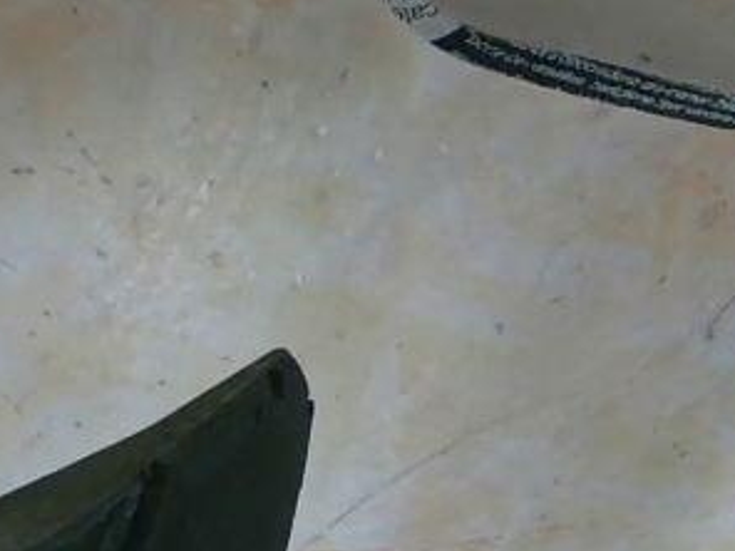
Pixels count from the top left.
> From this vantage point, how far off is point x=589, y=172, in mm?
240 mm.
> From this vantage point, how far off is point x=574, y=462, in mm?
285 mm.
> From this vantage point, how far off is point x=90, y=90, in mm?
195 mm.
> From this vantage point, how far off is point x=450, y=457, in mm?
267 mm.
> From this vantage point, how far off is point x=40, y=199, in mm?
202 mm.
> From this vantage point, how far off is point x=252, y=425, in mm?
125 mm.
